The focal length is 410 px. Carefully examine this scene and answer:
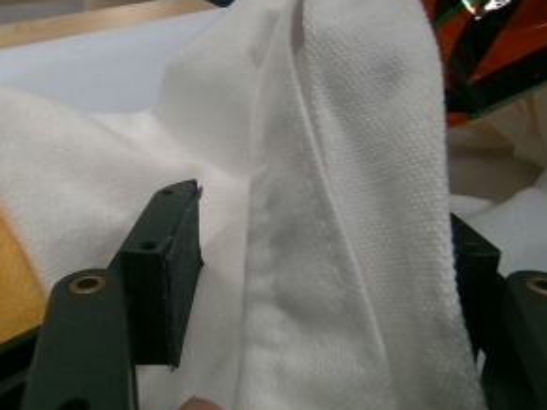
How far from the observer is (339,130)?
82 millimetres

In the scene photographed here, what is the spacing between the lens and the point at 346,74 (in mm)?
82

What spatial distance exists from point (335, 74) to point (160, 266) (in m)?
0.051

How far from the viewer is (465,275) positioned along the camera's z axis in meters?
0.074

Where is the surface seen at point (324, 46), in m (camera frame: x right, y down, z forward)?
(0.010, -0.032, 0.083)

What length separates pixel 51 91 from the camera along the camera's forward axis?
0.241m

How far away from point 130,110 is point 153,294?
0.191m

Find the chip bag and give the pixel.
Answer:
[508, 40]

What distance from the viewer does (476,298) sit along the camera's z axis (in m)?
0.075

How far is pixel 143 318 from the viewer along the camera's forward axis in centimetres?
7.7

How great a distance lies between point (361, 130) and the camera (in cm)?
8.1

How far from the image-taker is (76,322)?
6.1 centimetres

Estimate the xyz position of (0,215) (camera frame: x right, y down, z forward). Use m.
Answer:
(-0.064, 0.002, 0.091)

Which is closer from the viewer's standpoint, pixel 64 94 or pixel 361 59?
pixel 361 59

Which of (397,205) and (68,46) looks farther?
(68,46)

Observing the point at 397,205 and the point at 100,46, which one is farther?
the point at 100,46

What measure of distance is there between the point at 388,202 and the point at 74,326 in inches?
2.23

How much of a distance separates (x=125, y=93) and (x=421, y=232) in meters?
0.232
